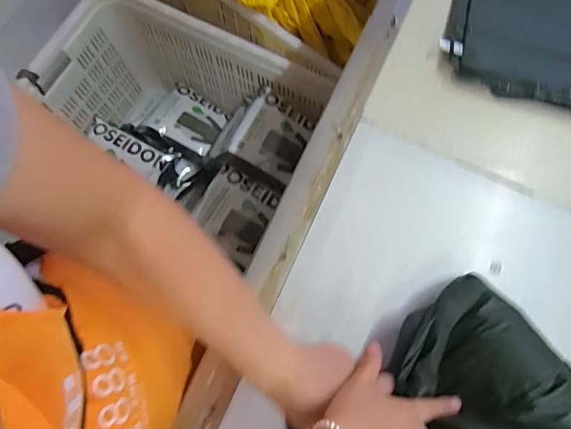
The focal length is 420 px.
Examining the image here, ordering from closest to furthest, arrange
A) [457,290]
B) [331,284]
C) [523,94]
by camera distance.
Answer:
[457,290], [331,284], [523,94]

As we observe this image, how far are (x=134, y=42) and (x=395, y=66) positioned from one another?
35.30 inches

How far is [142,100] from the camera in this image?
142.0 centimetres

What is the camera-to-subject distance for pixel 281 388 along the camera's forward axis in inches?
14.01

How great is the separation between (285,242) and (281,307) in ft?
0.258

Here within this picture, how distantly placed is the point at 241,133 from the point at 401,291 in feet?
2.400

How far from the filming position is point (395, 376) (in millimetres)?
395

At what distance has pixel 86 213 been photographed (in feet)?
0.910

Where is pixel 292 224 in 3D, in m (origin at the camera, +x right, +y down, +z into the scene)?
(0.011, 0.012, 0.521)

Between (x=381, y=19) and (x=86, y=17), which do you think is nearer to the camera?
(x=381, y=19)

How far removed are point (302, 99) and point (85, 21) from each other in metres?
0.597

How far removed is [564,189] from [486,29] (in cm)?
25.1

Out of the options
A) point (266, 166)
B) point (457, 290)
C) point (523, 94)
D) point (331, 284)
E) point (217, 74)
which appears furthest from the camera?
point (217, 74)

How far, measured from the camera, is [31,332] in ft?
0.681

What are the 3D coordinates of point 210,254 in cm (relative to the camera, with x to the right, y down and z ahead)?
(-5.9, 3.2, 34.3)

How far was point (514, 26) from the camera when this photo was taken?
58.4 cm

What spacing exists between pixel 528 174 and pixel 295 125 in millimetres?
657

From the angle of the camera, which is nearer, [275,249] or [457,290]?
[457,290]

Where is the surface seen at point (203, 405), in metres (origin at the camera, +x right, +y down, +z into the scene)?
(-0.088, 0.209, 0.470)

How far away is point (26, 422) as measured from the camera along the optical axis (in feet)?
0.623

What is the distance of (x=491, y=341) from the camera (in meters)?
0.400

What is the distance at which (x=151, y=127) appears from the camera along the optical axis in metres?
1.254

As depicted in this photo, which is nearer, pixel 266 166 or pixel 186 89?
pixel 266 166
